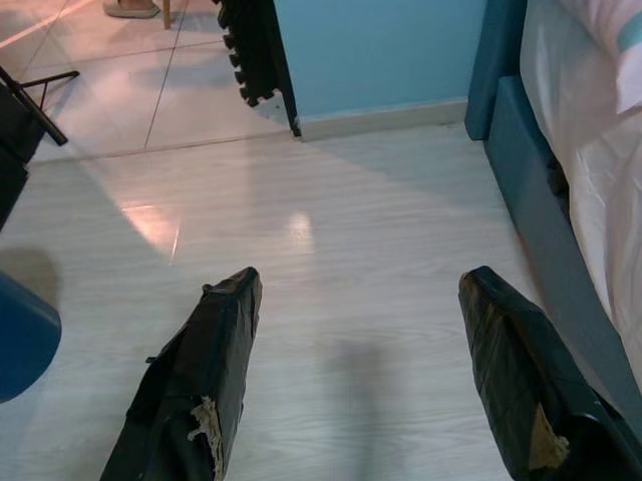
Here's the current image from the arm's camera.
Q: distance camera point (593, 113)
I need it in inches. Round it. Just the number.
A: 19
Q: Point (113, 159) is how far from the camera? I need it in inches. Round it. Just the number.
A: 44
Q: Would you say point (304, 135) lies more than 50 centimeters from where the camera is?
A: yes
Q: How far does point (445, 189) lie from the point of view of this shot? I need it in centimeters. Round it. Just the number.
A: 91
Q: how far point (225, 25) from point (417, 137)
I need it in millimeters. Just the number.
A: 521
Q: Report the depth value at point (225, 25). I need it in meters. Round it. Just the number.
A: 0.93
